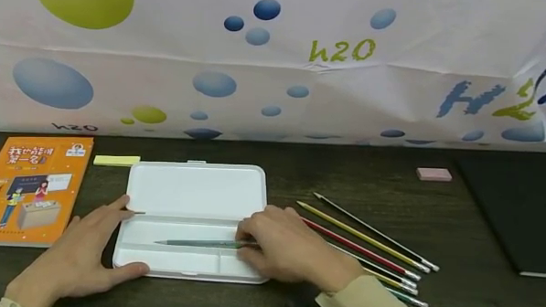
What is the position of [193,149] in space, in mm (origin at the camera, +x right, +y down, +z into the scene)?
(-135, -5, 739)

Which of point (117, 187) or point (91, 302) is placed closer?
point (91, 302)

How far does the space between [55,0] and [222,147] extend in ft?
1.301

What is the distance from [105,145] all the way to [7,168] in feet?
0.541

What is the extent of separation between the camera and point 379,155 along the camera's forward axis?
0.774 meters

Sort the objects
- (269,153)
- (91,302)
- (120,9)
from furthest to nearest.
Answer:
(269,153) → (91,302) → (120,9)

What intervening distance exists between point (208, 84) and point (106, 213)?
0.774 ft

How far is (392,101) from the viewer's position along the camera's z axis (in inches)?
24.58

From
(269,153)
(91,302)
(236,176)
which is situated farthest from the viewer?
(269,153)

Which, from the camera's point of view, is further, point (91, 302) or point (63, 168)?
point (63, 168)

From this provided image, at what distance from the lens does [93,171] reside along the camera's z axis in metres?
0.669

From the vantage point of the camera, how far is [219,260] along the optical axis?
0.593m

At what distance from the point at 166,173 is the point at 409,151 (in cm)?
41.1

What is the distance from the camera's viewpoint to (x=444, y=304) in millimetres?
606

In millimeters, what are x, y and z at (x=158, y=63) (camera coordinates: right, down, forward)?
(-146, -129, 539)

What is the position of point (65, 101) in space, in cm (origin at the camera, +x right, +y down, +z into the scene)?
(-32.6, -8.6, 63.3)

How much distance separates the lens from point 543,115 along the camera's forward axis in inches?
27.33

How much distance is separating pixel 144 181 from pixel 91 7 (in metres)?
0.293

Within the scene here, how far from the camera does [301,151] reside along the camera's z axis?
764 millimetres

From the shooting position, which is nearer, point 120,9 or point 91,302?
point 120,9

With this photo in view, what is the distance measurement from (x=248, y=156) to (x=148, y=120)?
18.2 cm

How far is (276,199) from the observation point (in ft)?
2.224

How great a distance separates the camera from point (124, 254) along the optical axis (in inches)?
22.58
